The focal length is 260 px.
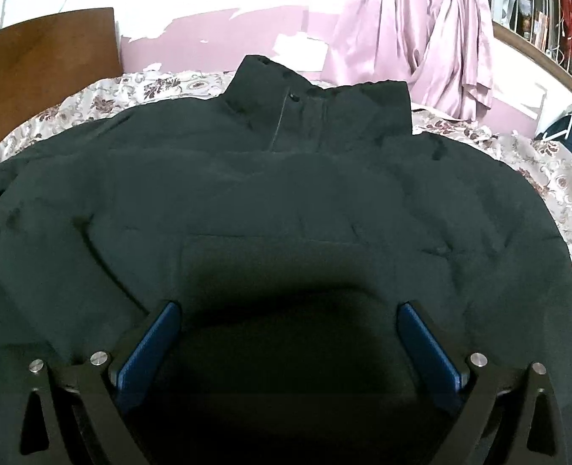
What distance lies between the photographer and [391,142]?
0.23 metres

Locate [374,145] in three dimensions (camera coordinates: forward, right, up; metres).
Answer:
(0.228, 0.085, 0.083)

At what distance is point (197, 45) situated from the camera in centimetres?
88.6

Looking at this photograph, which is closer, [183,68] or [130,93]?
[130,93]

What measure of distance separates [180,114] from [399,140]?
0.761 feet

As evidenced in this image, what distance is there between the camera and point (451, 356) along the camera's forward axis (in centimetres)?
6.3

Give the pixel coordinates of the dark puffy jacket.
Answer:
[285, 198]

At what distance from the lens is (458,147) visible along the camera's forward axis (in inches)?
8.69

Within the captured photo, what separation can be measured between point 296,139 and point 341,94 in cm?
9.1

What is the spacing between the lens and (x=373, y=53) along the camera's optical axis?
735 millimetres

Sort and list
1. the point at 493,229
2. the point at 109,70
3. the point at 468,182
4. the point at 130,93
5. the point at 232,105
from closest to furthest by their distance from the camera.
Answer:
the point at 493,229, the point at 468,182, the point at 232,105, the point at 130,93, the point at 109,70

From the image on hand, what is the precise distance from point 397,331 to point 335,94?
10.89 inches

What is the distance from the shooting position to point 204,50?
900 millimetres

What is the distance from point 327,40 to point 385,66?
0.25m

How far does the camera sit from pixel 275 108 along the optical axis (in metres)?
0.26

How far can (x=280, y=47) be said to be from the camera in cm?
84.5

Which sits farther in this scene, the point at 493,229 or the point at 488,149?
the point at 488,149

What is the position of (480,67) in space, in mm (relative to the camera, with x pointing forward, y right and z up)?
(599, 717, 605)
